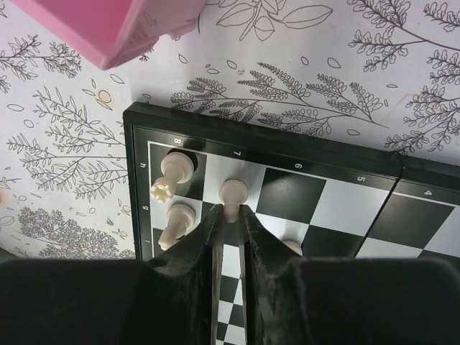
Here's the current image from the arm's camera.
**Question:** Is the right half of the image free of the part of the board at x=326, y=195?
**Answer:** no

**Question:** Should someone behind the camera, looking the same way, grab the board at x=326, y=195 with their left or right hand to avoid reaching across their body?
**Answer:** right

